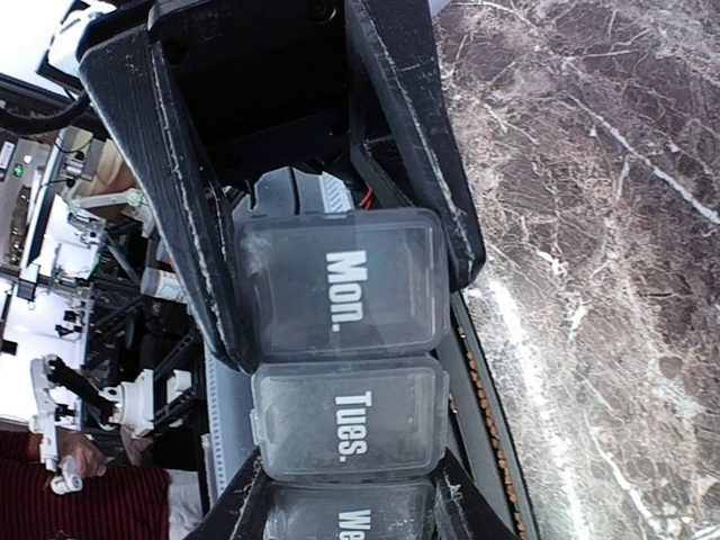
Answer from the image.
Tell me how far into the scene the spot at pixel <501, 200> sits, measured from the camera.
Answer:
About 31.7 centimeters.
The spot at pixel <93, 75> to the spot at pixel <336, 489>, how far?
Answer:
About 10.5 centimeters.
Which has more distance from the camera: the spot at pixel <93, 75> or the spot at pixel <612, 426>?
Answer:
The spot at pixel <612, 426>.
What's nearer the camera in this picture, the spot at pixel <464, 464> or the spot at pixel <336, 489>?
Answer:
The spot at pixel <336, 489>.
What's the camera depth reading for the spot at pixel <167, 25>?
Answer:
About 7.3 centimeters.
quick q: the spot at pixel <253, 298> under 5 centimeters from the cam? Write 1 for yes and 0 for no.
Answer:
0
